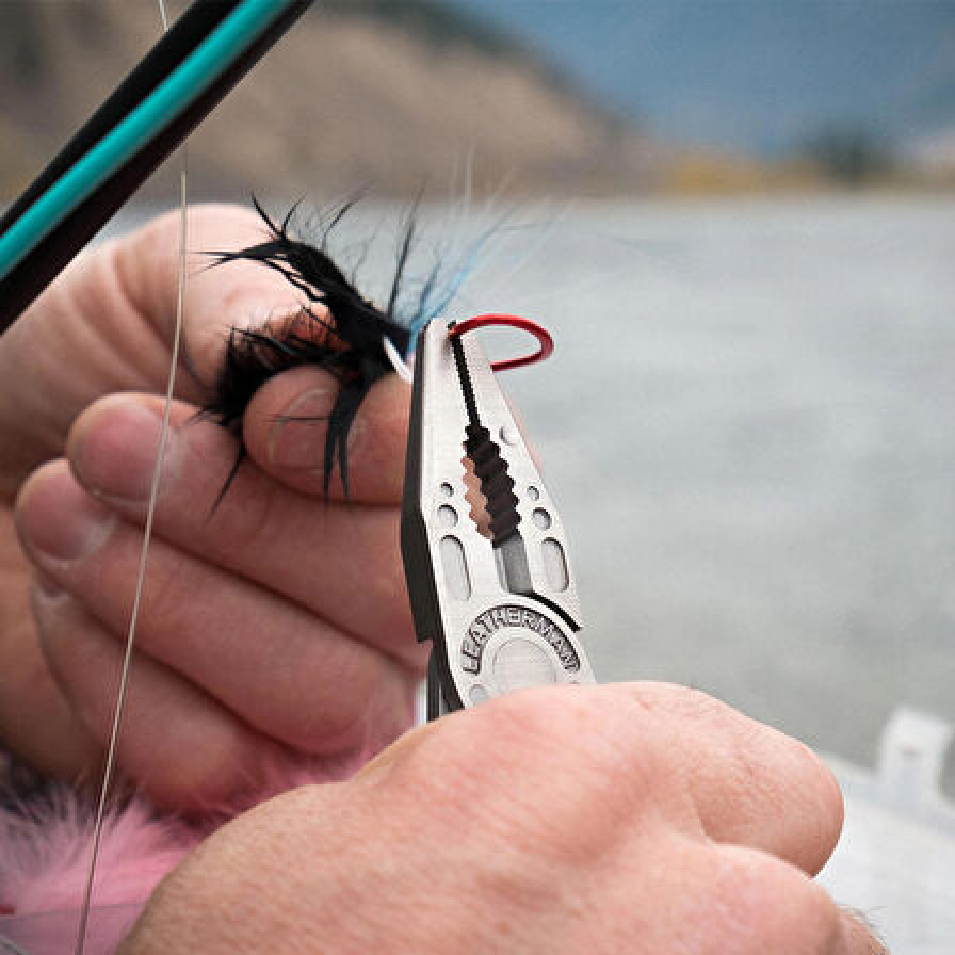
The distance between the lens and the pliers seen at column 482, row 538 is 21 cm.
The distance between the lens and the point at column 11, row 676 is 28 cm.
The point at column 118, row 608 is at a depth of 27 cm.
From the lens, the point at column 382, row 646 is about 27 cm away.
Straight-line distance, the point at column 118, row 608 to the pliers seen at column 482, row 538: 8 cm.
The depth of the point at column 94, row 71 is 25 cm.
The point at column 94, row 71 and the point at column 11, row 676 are 10 cm apart.
